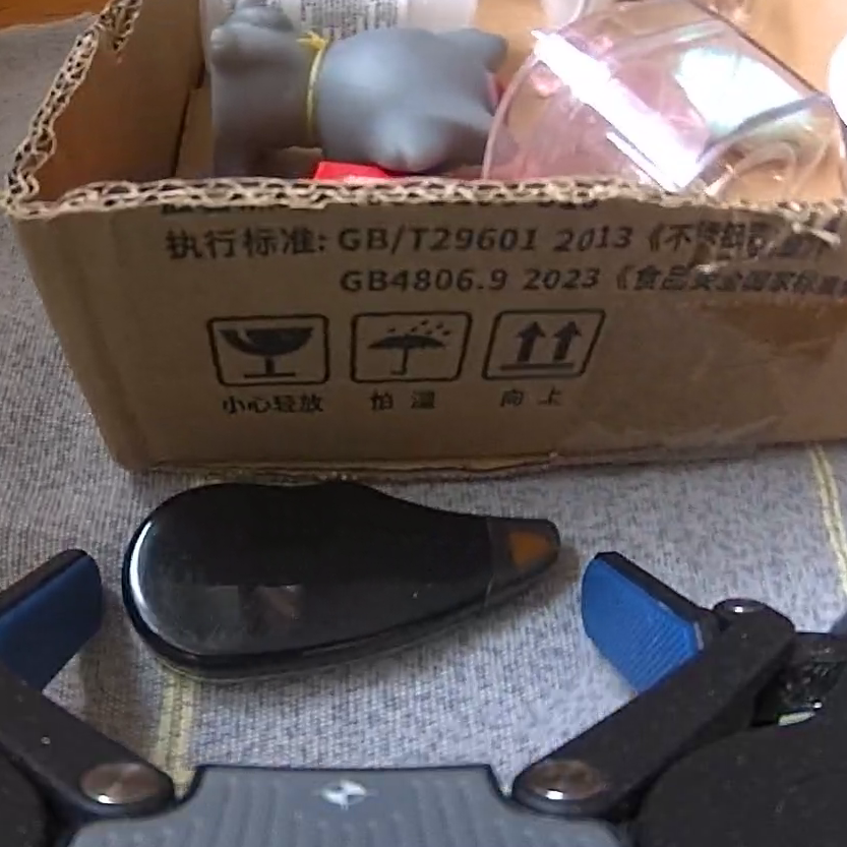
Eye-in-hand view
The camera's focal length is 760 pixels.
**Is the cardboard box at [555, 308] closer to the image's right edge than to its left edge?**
yes

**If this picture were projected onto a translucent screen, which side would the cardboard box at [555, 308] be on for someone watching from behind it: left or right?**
left

